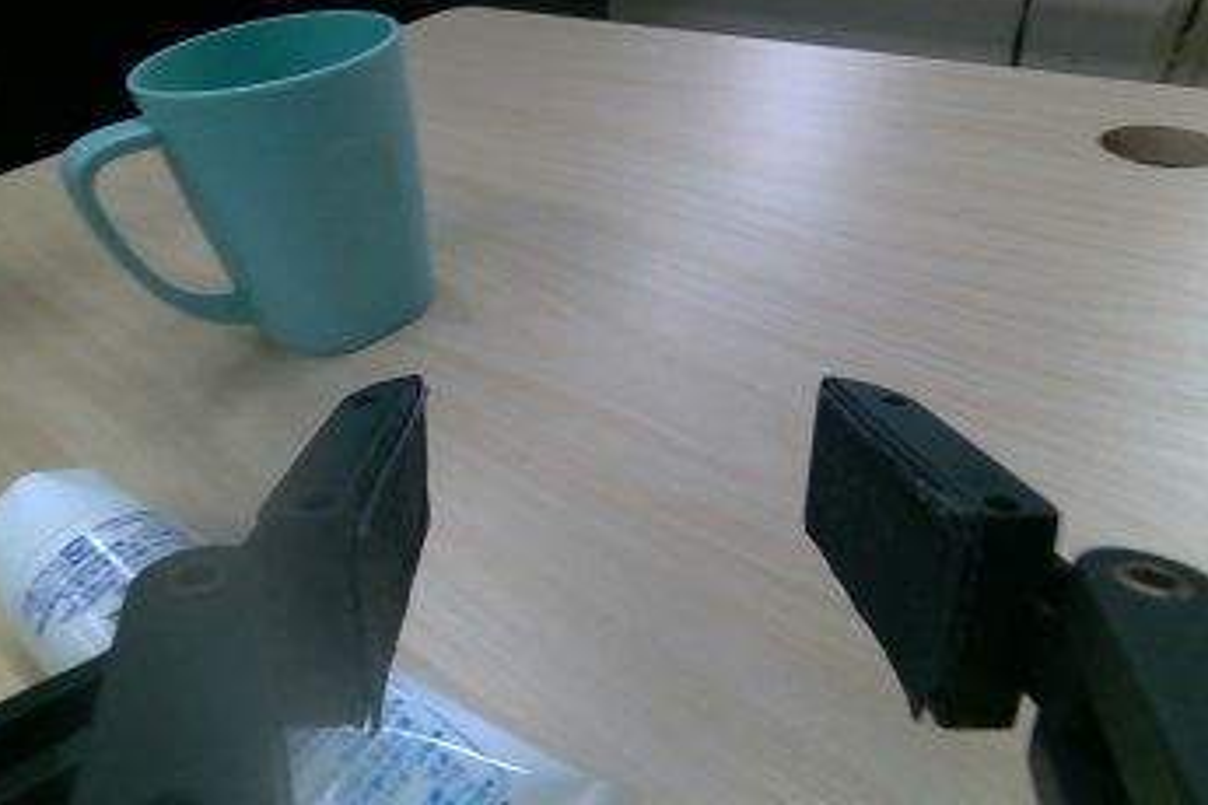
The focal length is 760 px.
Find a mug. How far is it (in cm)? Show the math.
Position in the image: (271, 99)
Edge pixels: (79, 213), (419, 170)
Size in the image = √((419 − 79)² + (213 − 170)²) = 343 px
Physical size ≈ 10.6 cm
Depth = focal length × physical size ÷ size in the image = 760 × 10.6 ÷ 343 = 23.5 cm
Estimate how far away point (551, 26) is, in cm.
59.5
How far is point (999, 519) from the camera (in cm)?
6.7
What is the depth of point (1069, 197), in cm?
32.2
